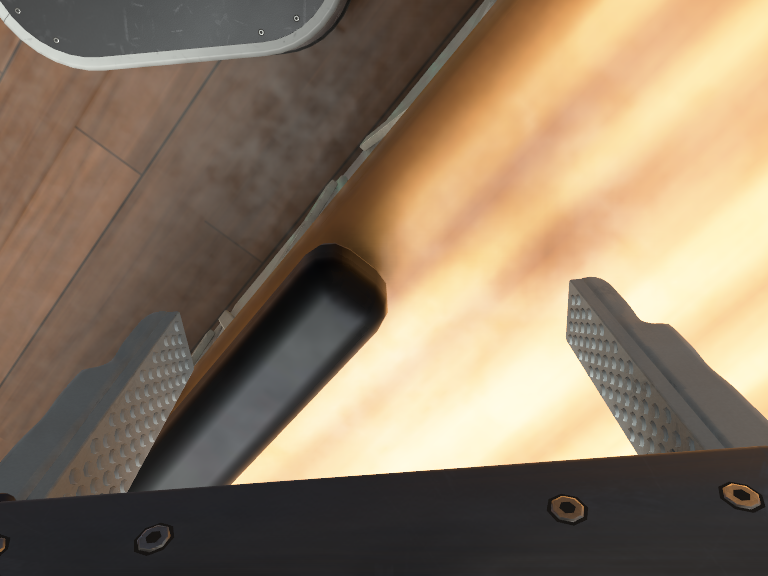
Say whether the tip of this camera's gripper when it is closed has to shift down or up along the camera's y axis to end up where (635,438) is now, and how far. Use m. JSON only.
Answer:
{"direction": "down", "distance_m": 0.021}

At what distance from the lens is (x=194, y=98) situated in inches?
39.61

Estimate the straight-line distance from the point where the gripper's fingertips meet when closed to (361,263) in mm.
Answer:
19

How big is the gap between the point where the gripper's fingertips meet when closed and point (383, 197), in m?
0.04

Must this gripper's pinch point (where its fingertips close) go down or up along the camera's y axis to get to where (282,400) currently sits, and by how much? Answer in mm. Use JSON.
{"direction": "down", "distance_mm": 23}

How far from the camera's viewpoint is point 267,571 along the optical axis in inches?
2.48

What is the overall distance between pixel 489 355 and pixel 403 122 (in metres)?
0.09

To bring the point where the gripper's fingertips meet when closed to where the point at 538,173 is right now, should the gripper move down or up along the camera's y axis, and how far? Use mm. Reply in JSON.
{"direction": "up", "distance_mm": 46}

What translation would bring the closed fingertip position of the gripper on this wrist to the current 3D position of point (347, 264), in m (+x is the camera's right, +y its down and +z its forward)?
(-0.008, -0.018, -0.003)

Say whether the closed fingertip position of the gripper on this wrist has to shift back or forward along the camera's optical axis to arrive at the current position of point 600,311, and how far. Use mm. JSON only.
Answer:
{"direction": "back", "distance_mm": 25}

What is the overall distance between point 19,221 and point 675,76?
1.23 m

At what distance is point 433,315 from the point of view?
0.19 metres

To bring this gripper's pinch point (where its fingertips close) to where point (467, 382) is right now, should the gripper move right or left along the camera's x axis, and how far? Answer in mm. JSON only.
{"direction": "right", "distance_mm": 33}

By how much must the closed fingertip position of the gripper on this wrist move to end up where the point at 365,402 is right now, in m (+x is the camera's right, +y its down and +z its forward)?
(-0.004, 0.031, 0.042)

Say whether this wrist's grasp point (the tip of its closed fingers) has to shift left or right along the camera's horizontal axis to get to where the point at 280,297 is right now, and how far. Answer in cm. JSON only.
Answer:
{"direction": "left", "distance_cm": 2.8}

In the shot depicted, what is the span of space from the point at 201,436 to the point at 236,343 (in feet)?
0.10

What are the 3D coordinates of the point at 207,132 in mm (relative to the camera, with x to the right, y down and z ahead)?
(-326, -287, 1031)

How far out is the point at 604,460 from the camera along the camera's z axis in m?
0.07

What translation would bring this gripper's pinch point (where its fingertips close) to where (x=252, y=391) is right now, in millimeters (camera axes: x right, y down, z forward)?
(-37, 20, 4)

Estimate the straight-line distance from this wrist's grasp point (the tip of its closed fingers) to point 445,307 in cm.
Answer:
3.5
